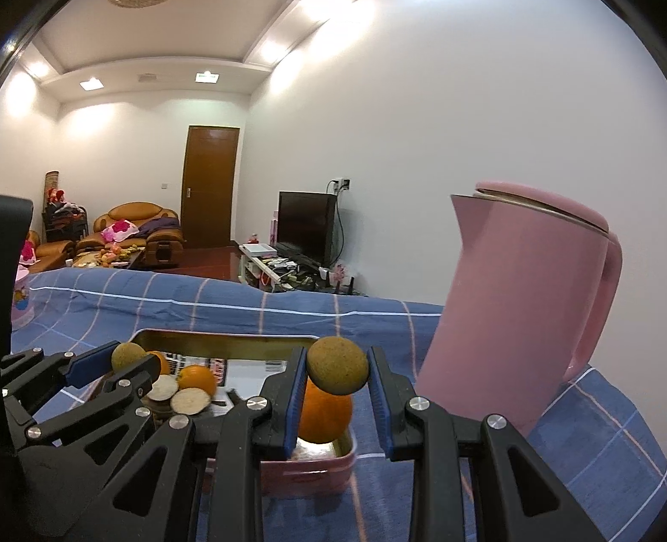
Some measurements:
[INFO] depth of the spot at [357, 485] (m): 0.139
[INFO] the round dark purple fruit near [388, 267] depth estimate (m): No round dark purple fruit in view.
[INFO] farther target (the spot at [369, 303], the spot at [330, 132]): spot at [330, 132]
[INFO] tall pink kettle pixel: [523, 299]
